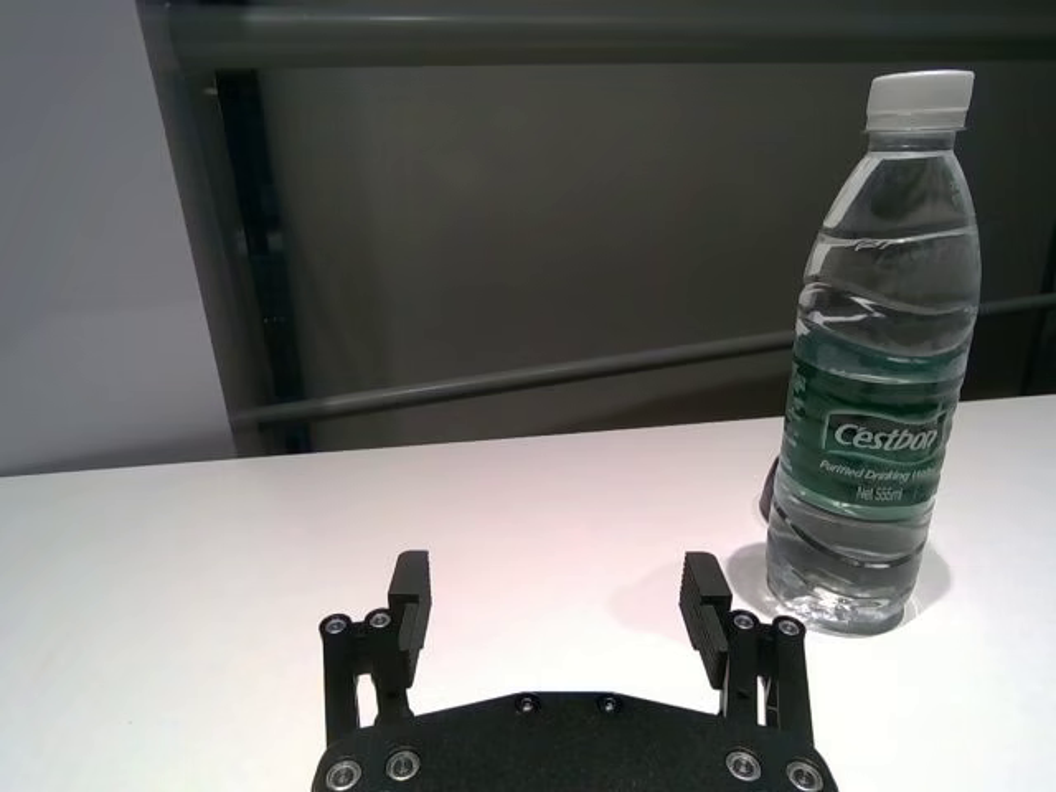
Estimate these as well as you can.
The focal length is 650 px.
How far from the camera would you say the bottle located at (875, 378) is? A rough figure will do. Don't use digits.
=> Twenty-four centimetres
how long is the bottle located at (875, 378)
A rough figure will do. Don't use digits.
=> Twenty-two centimetres
